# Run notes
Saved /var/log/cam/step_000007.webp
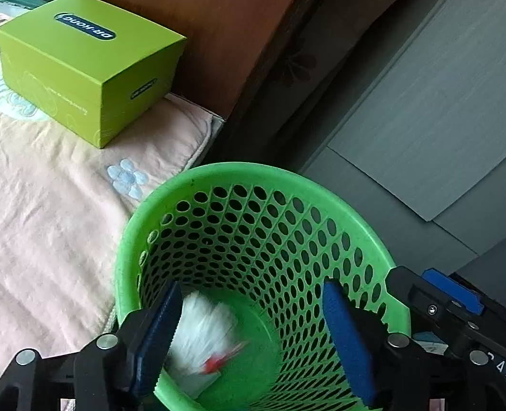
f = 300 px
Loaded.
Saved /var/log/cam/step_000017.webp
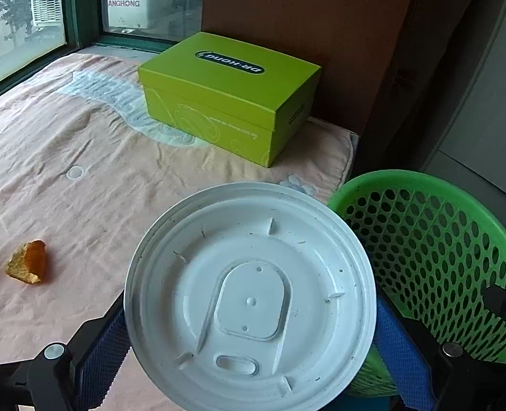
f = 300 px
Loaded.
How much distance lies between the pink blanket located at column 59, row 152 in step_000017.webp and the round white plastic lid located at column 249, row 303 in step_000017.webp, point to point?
376 mm

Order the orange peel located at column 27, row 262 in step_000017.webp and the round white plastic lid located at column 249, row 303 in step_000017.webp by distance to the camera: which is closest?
the round white plastic lid

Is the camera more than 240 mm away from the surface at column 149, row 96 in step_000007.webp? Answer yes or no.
yes

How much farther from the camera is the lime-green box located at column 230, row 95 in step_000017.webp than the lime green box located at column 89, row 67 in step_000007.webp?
89 mm

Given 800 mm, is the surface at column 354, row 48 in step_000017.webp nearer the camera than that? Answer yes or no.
yes

